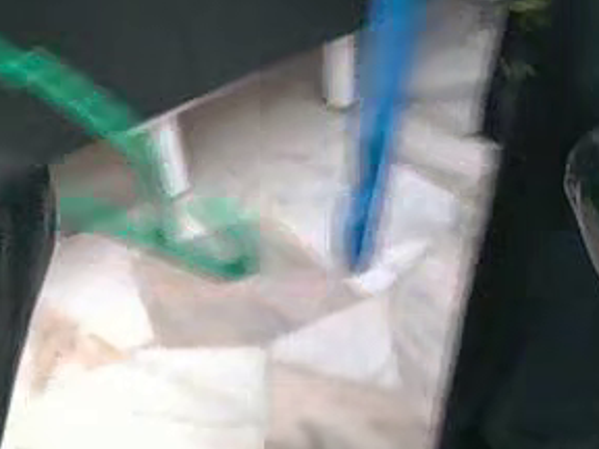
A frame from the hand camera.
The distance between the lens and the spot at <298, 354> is 43.4 inches.
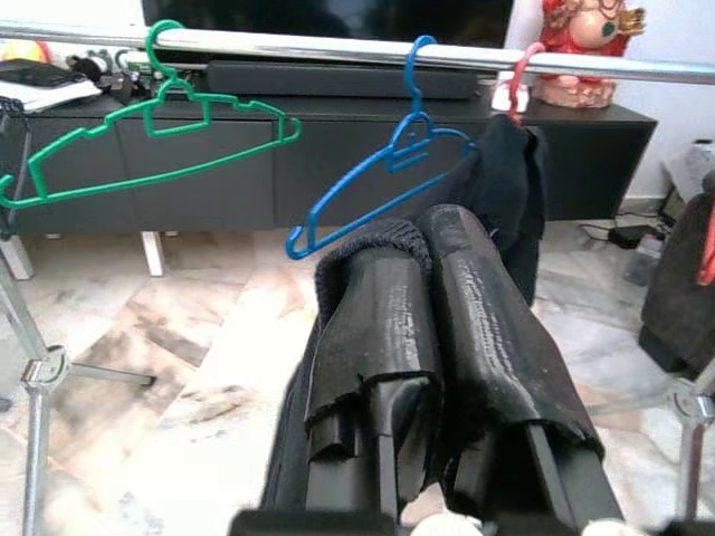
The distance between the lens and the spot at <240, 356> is 45.0 inches.
